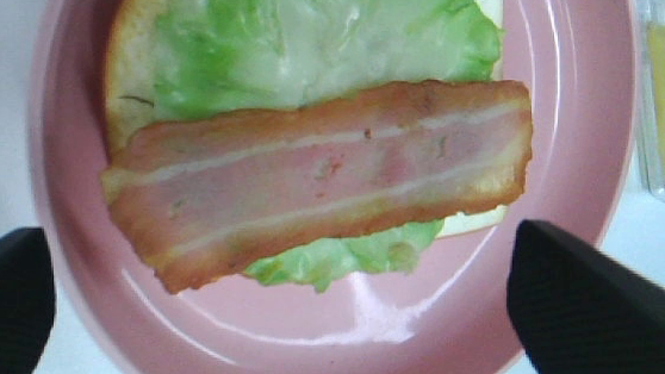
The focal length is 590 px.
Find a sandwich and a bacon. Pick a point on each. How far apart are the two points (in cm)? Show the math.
Sandwich: at (303, 83), depth ~ 16.7 cm
Bacon: at (213, 195), depth ~ 16.1 cm
Difference in the image plane ~ 4.0 cm
Depth difference = 16.7 - 16.1 = 0.6 cm
Straight-line distance = sqrt(difference in the image plane**2 + depth difference**2) = sqrt(4.0**2 + 0.6**2) = 4.0 cm
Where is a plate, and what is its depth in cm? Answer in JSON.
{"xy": [391, 346], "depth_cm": 22.1}
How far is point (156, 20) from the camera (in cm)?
15.1
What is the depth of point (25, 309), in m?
0.107
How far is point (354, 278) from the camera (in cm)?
21.4
